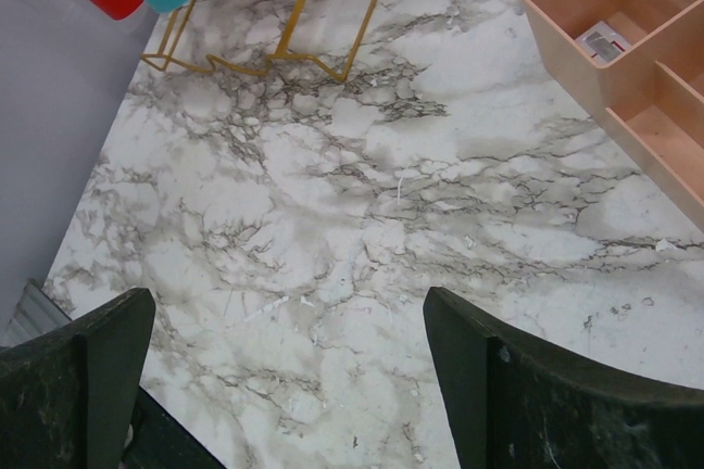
Left or right: which way must the jaws travel to line up with the organizer at <651, 38>?
right
What's the camera depth reading for the organizer at <651, 38>? [inches]
approximately 9.9 inches
